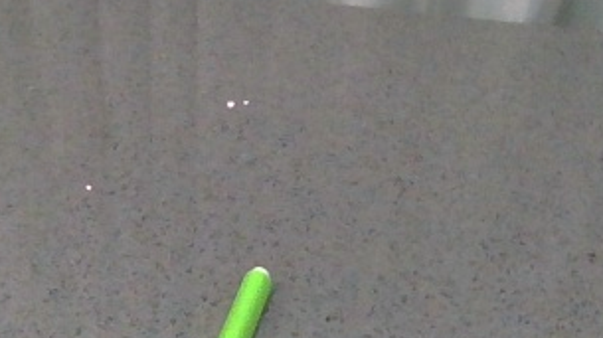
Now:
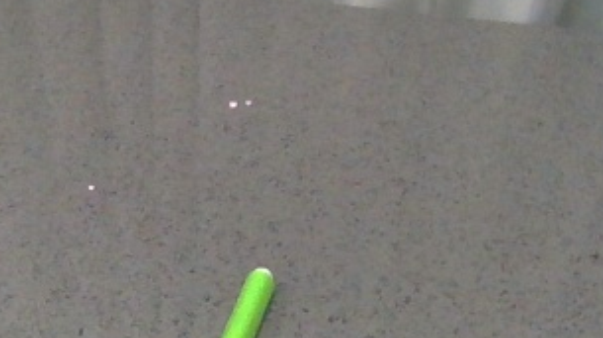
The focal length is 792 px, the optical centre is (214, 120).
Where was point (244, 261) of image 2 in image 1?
[241, 261]
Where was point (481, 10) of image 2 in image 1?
[478, 10]
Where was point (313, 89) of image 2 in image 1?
[310, 89]
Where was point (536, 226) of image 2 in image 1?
[534, 225]
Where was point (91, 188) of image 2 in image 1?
[89, 188]
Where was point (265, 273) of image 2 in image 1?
[263, 273]
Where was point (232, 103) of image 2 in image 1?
[229, 103]
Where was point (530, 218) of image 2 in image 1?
[528, 217]
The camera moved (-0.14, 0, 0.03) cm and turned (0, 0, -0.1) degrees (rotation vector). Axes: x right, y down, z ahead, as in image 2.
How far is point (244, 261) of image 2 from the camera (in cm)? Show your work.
Match in image 1: (241, 261)
Lens distortion: small
Without the rotation = (241, 261) rotated by (0, 0, 0.1) degrees = (241, 261)
Disparity in x = 241 − 244 = -3 px, too small to triangulate
Depth by eye ≈ 43.5 cm
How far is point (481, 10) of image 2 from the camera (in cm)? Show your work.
Match in image 1: (478, 10)
Lens distortion: small
Without the rotation = (478, 10) rotated by (0, 0, 0.1) degrees = (478, 10)
Disparity in x = 478 − 481 = -3 px, too small to triangulate
Depth by eye ≈ 72.3 cm
